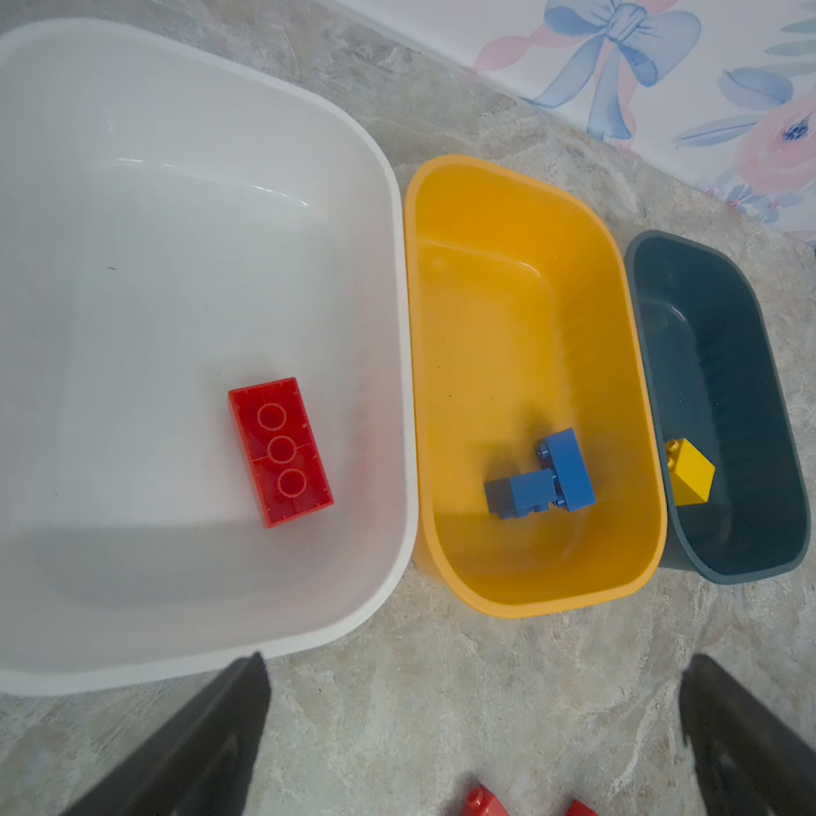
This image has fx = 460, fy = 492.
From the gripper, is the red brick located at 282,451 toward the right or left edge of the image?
Left

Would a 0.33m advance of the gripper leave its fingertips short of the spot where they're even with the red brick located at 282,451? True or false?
False

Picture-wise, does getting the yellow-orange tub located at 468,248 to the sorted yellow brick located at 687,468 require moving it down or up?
Down

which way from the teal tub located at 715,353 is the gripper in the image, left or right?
Left

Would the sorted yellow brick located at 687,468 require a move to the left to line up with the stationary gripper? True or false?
True

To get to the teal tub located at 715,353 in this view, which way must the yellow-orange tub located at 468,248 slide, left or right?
Right

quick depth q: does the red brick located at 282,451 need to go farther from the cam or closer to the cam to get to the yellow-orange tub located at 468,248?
Farther

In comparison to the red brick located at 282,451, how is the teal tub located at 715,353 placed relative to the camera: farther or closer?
Farther

